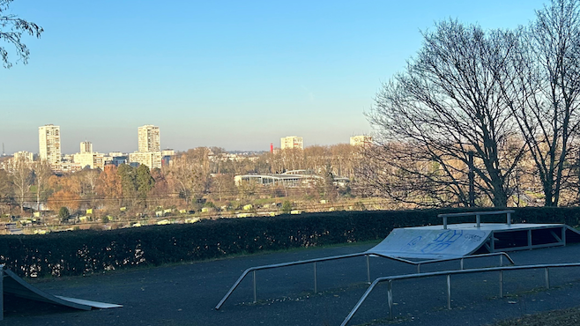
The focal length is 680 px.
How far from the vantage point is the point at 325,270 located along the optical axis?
14635 mm

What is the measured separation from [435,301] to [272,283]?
3827 mm

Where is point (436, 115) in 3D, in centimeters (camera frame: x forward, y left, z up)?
(3350, -731, 234)

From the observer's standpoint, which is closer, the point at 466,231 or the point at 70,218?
the point at 466,231

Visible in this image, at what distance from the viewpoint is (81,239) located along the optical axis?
15811 millimetres

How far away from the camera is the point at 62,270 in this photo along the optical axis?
15580 millimetres

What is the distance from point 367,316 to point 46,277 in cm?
897

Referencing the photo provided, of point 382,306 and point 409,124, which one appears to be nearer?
point 382,306

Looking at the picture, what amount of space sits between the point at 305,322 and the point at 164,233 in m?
8.85

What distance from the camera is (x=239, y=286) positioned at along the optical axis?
1269 cm

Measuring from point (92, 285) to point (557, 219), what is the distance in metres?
19.8

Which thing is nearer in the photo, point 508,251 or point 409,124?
point 508,251

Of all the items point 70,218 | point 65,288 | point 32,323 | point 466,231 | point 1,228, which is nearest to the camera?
point 32,323

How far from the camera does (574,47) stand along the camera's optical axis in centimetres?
3317

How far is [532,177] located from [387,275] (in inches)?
953

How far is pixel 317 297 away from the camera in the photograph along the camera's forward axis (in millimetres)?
11138

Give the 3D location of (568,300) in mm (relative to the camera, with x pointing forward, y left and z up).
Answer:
(9905, -4134, -2050)

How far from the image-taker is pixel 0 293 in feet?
32.8

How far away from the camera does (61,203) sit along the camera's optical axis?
57.7 m

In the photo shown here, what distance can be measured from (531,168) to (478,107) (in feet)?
15.8

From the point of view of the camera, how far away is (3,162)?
53360 mm

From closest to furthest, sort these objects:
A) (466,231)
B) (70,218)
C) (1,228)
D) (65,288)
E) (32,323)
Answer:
(32,323) → (65,288) → (466,231) → (1,228) → (70,218)

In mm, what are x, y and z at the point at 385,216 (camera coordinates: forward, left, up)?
(23131, -3291, -1831)
